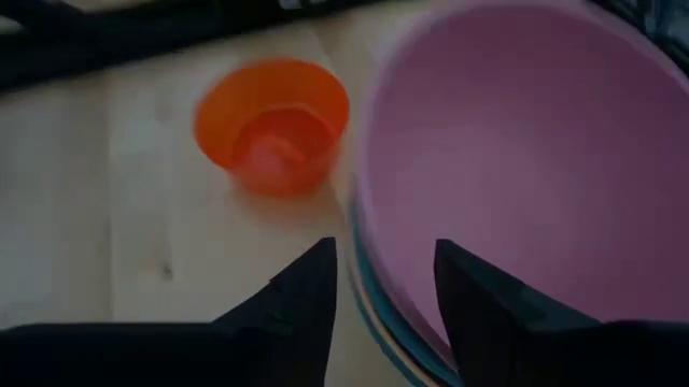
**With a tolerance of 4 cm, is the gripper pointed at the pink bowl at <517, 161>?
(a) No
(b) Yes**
(a) No

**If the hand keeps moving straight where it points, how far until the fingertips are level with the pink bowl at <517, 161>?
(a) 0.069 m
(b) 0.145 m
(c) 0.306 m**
(a) 0.069 m

